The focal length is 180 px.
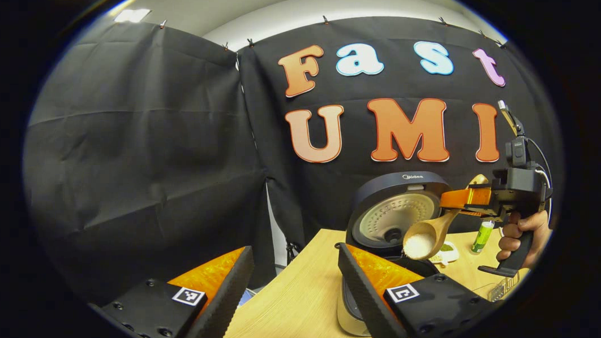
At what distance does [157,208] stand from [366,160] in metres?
0.885

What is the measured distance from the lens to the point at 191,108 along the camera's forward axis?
0.648 m

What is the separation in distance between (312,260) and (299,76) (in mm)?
1004

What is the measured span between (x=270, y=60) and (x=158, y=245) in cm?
122.6

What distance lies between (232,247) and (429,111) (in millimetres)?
1172

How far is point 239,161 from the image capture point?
0.904 meters

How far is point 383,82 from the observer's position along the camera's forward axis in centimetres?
68.3

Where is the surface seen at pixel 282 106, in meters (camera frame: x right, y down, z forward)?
(-0.097, -0.404, 0.969)

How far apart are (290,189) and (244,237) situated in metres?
0.419

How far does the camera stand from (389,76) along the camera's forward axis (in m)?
0.659

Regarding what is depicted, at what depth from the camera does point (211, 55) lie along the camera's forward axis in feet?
2.474

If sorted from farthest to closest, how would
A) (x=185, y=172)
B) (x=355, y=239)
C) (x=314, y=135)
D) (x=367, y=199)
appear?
(x=314, y=135), (x=185, y=172), (x=355, y=239), (x=367, y=199)

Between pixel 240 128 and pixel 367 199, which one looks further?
pixel 240 128

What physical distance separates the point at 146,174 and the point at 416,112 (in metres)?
1.083

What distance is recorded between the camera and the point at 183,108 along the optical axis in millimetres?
606

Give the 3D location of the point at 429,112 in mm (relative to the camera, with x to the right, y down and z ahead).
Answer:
(561, -277, 603)

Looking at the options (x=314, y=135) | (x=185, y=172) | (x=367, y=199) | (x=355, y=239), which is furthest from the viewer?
(x=314, y=135)

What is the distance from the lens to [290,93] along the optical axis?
0.922m

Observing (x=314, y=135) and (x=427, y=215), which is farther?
(x=314, y=135)

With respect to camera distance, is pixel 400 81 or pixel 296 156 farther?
pixel 296 156

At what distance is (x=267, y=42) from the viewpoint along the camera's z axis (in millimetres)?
910

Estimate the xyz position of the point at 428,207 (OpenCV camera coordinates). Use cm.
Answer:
(26.3, 8.6, 29.4)

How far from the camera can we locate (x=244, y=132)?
0.980 meters
